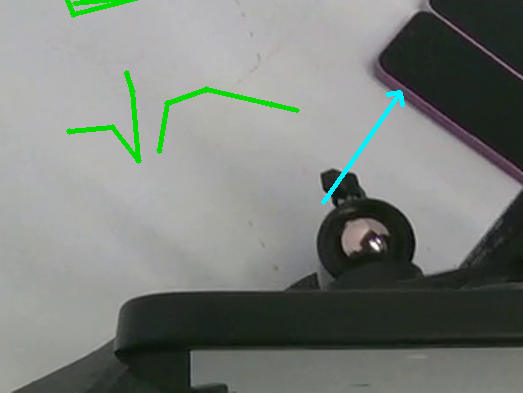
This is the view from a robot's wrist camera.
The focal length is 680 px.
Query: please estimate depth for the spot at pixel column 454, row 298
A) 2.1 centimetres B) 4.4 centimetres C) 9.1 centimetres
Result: C) 9.1 centimetres
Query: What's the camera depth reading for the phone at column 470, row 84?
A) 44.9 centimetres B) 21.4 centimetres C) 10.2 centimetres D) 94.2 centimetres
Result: A) 44.9 centimetres
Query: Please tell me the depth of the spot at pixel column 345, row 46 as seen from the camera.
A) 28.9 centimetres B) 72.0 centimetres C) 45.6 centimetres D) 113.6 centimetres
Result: C) 45.6 centimetres
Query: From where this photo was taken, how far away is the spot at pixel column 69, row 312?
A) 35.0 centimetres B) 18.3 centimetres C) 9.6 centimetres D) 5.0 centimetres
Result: A) 35.0 centimetres
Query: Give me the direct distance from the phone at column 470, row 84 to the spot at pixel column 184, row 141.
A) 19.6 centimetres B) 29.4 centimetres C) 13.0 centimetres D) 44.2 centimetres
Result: A) 19.6 centimetres
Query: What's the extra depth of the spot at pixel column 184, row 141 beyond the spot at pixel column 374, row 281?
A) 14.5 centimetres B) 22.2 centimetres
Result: B) 22.2 centimetres
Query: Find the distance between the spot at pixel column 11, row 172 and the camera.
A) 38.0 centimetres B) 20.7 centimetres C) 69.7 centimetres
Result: A) 38.0 centimetres
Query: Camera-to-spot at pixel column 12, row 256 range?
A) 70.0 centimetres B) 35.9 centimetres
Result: B) 35.9 centimetres
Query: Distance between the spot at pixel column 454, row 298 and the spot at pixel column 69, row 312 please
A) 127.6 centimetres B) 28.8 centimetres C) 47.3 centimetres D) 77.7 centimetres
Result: B) 28.8 centimetres
